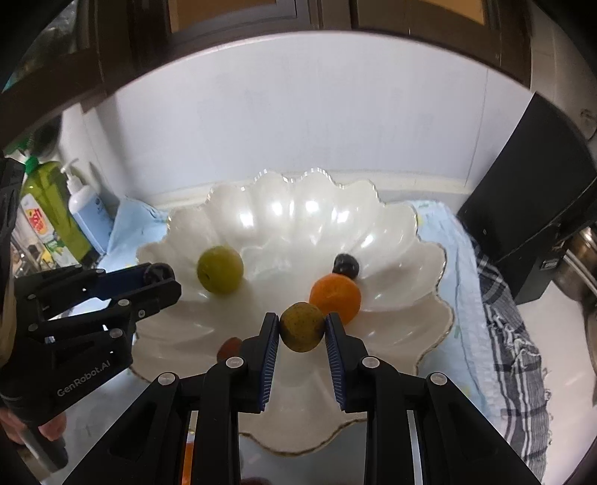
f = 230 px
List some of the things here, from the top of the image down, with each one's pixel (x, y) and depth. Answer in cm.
light blue cloth: [137, 224]; 31.2 cm
white scalloped bowl: [288, 234]; 27.8 cm
dark purple fruit: [346, 265]; 21.9 cm
green round fruit: [220, 268]; 20.5 cm
dark purple fruit: [156, 272]; 14.0 cm
orange fruit: [338, 293]; 18.1 cm
green round fruit: [302, 324]; 11.4 cm
light blue cloth: [465, 356]; 16.1 cm

